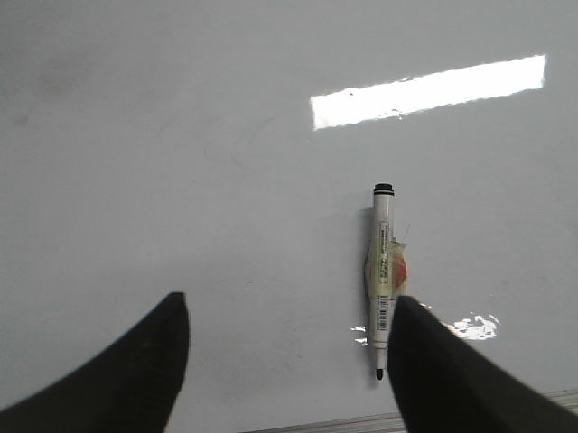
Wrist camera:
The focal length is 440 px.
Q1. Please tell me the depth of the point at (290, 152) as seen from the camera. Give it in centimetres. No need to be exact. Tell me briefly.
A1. The point at (290, 152) appears at a camera distance of 37 centimetres.

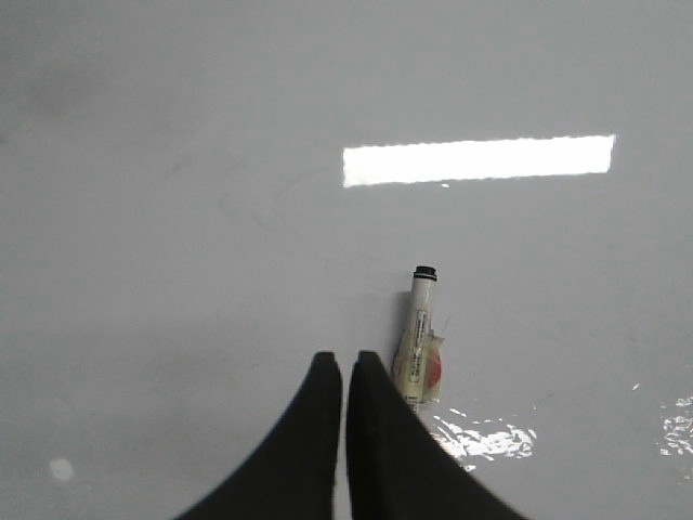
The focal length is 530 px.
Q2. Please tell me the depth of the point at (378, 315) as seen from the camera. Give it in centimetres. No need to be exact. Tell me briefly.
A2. The point at (378, 315) appears at a camera distance of 36 centimetres.

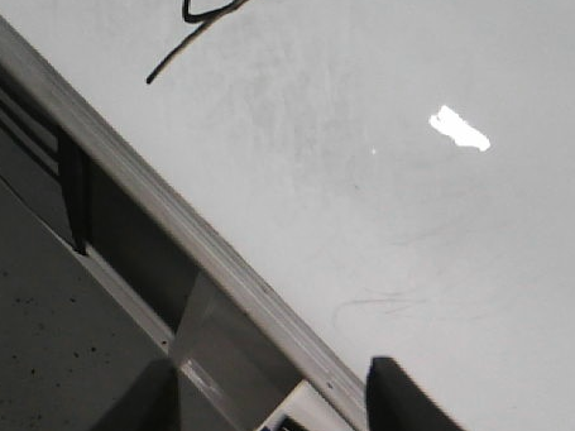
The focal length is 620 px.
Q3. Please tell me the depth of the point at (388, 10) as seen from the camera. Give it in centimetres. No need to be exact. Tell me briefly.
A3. The point at (388, 10) appears at a camera distance of 26 centimetres.

